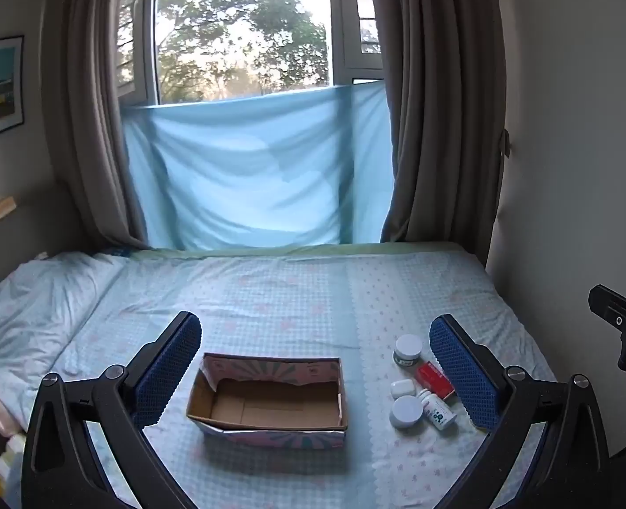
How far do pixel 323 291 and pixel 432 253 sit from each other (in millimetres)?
455

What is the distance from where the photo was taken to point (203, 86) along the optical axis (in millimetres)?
987

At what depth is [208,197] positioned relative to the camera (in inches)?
48.78

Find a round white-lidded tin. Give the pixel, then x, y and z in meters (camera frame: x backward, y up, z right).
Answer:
(405, 412), at (-0.478, -0.334, 0.191)

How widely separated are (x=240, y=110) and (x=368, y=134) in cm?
56.1

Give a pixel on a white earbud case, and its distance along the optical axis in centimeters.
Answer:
(402, 388), 55.7 centimeters

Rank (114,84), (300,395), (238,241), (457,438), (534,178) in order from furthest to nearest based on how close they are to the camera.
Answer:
(238,241), (114,84), (534,178), (300,395), (457,438)

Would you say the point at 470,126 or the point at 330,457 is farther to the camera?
the point at 470,126

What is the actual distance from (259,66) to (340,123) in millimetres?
440

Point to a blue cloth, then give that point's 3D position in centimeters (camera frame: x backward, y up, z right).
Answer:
(259, 170), at (-116.0, 37.1, -24.0)

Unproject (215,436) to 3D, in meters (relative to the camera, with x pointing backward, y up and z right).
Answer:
(-0.476, -0.405, -0.215)

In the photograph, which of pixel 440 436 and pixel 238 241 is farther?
pixel 238 241

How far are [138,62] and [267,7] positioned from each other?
2.194 feet

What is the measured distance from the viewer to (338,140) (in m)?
1.081

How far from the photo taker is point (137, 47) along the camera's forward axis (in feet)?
2.657

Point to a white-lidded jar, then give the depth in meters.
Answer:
(408,350), 0.600 meters

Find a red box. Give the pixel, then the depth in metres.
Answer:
[437, 378], 0.534 metres

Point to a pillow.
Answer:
[38,302]

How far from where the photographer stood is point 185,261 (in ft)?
3.435

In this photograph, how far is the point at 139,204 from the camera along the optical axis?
1.198 meters

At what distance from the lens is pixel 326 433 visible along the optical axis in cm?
41.8

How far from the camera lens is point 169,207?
4.208 ft

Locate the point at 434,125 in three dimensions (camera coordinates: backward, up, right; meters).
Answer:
(-0.806, 0.446, 0.427)
